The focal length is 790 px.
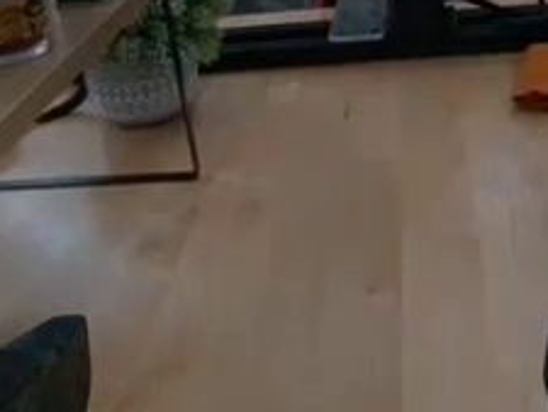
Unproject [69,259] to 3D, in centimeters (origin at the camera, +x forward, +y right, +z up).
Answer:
(48.2, -12.6, -3.3)

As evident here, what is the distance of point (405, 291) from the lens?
1.355 ft

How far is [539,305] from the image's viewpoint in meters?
0.39

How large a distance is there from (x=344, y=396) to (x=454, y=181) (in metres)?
0.21

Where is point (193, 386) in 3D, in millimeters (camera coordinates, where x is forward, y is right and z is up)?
(368, -38, -85)

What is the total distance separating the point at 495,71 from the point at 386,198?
0.743 ft

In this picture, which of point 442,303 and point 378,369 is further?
point 442,303

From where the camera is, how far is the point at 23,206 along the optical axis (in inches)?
21.62

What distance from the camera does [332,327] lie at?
39.5 centimetres

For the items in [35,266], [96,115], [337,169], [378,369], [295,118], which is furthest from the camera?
[96,115]

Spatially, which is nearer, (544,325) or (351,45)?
(544,325)

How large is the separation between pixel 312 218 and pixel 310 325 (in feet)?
0.35

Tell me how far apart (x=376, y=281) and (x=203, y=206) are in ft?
0.47

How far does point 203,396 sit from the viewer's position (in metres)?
0.36

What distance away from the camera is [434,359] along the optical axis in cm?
36.5

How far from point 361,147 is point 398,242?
5.08 inches

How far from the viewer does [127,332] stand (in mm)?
410

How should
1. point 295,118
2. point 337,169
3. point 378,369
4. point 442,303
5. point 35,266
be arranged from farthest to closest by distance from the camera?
point 295,118 → point 337,169 → point 35,266 → point 442,303 → point 378,369

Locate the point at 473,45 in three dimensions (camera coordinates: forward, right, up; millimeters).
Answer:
(701, 176, 141)

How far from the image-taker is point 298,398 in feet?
1.16

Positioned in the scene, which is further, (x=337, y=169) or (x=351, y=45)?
(x=351, y=45)

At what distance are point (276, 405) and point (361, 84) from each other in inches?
15.08

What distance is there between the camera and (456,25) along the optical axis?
27.99 inches
